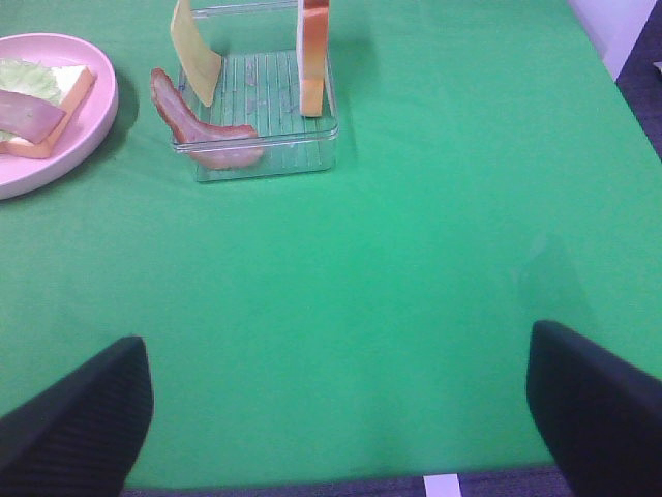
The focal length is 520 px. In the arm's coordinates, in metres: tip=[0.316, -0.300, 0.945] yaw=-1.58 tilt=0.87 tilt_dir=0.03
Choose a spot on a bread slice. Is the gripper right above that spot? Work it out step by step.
Bread slice: pixel (316, 72)
Where the gripper would land: (337, 456)
Gap right in the image ≈ -0.014 m
Gap up in the image ≈ 0.299 m
Image right, in the arm's axes = (cos(yaw), sin(yaw)) = (cos(-1.58), sin(-1.58)) = (-0.009, -1.000)
Image up, in the arm's axes = (-sin(yaw), cos(yaw)) = (1.000, -0.009)
Move = gap right * image right + gap up * image up = -0.014 * (-0.009, -1.000) + 0.299 * (1.000, -0.009) = (0.299, 0.011) m
Target = tip + move = (0.316, -0.300) + (0.299, 0.011) = (0.615, -0.289) m
Distance to move = sqrt(0.299^2 + 0.011^2) = 0.299 m
Lined up (within 0.02 m)? 0.299 >= 0.02, so no
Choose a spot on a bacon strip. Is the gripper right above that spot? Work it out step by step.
Bacon strip: pixel (187, 128)
Where the gripper would land: (337, 456)
Gap right in the image ≈ -0.118 m
Gap up in the image ≈ 0.244 m
Image right, in the arm's axes = (cos(yaw), sin(yaw)) = (cos(-1.58), sin(-1.58)) = (-0.009, -1.000)
Image up, in the arm's axes = (-sin(yaw), cos(yaw)) = (1.000, -0.009)
Move = gap right * image right + gap up * image up = -0.118 * (-0.009, -1.000) + 0.244 * (1.000, -0.009) = (0.245, 0.116) m
Target = tip + move = (0.316, -0.300) + (0.245, 0.116) = (0.561, -0.184) m
Distance to move = sqrt(0.245^2 + 0.116^2) = 0.271 m
Lined up (within 0.02 m)? 0.271 >= 0.02, so no
